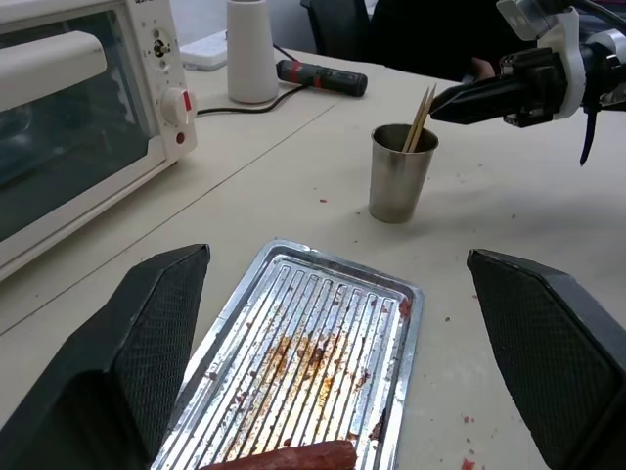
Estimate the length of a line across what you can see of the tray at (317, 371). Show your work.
Real size: about 14.0 cm
Endpoints: (197, 351), (406, 387)
Size in pixels = sqrt((406 - 197)^2 + (387 - 351)^2) = 212 px
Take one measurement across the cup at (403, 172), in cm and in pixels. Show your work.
Real size: about 9.4 cm
Endpoints: (401, 222), (405, 124)
Size in pixels = sqrt((405 - 401)^2 + (222 - 124)^2) = 98 px
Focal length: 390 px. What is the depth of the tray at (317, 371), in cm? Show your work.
Distance from the camera = focal length * real size / size in pixels = 390 * 14.0 / 212 = 25.8 cm
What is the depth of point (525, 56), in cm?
31.1
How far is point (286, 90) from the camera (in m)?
0.65
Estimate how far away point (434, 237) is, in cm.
36.0
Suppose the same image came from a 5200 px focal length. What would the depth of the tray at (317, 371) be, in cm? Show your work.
Distance from the camera = focal length * real size / size in pixels = 5200 * 14.0 / 212 = 343.4 cm
